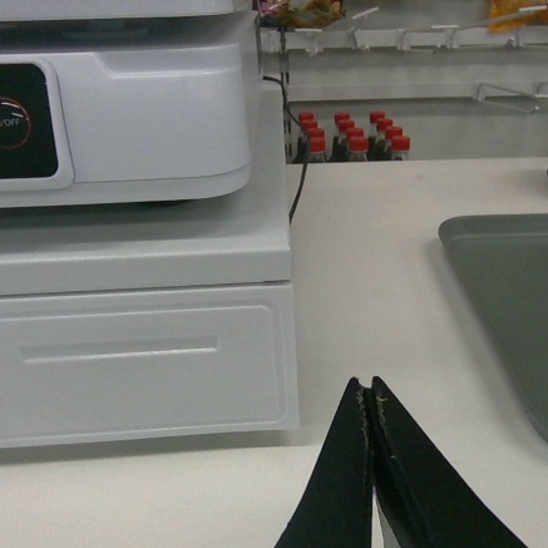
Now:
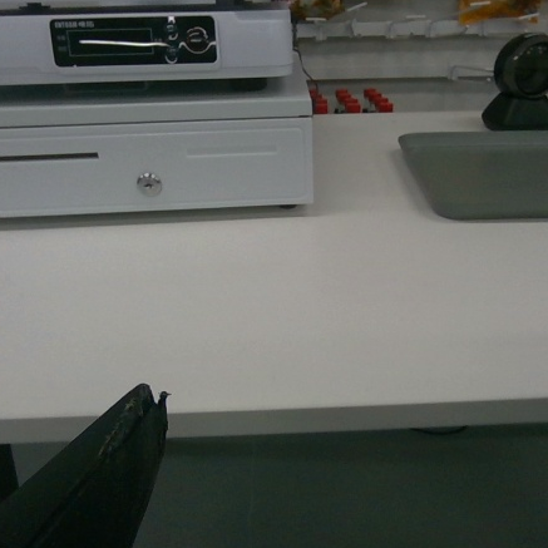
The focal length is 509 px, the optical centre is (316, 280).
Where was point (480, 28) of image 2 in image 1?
[515, 37]
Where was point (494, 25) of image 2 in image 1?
[533, 34]
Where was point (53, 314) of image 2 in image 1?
out of view
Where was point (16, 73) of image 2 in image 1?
out of view
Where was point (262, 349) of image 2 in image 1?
out of view
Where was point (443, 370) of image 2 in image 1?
out of view
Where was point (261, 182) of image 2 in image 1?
[186, 400]
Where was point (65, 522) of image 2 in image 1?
on the gripper
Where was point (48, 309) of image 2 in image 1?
out of view
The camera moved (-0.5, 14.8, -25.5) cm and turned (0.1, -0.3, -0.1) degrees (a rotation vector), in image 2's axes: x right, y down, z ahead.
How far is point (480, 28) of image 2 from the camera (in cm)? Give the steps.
In image 1: (515, 37)
Lens distortion: small
Corrected for the turn = (515, 37) rotated by (-0.1, 0.3, 0.1) degrees = (518, 38)
Parallax in x = 518 - 480 = 38 px
Pixels from centre = 518 - 316 = 202 px
Depth = (focal length * move right - pixels from centre * move ahead) / parallax = (509 * (-0.5) - 202 * (-25.5)) / 38 = (-254.5 - (-5151)) / 38 = 4896.5 / 38 = 128.9 cm
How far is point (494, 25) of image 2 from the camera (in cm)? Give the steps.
In image 1: (533, 34)
Lens distortion: small
Corrected for the turn = (533, 34) rotated by (-0.1, 0.3, 0.1) degrees = (536, 35)
Parallax in x = 536 - 494 = 42 px
Pixels from centre = 536 - 316 = 220 px
Depth = (focal length * move right - pixels from centre * move ahead) / parallax = (509 * (-0.5) - 220 * (-25.5)) / 42 = (-254.5 - (-5610)) / 42 = 5355.5 / 42 = 127.5 cm
